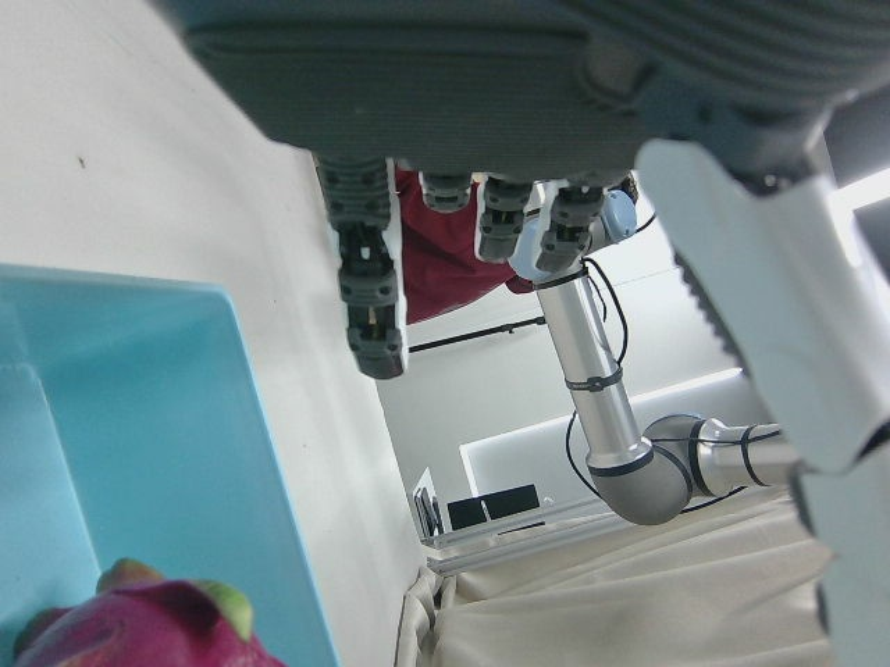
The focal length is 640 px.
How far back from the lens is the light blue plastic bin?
31.8 cm

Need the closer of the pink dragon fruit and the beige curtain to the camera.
the pink dragon fruit

